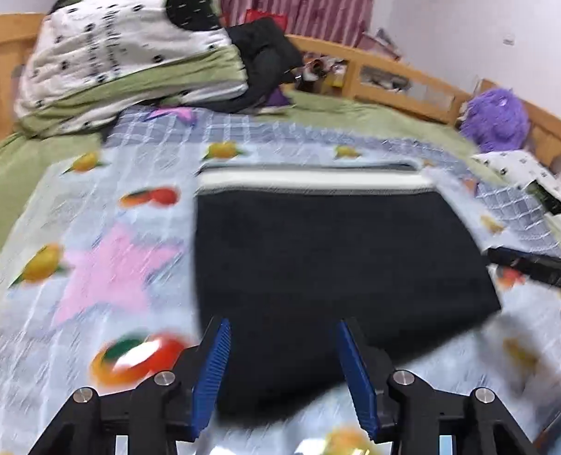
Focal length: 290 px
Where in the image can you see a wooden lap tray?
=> Not visible
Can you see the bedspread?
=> Yes
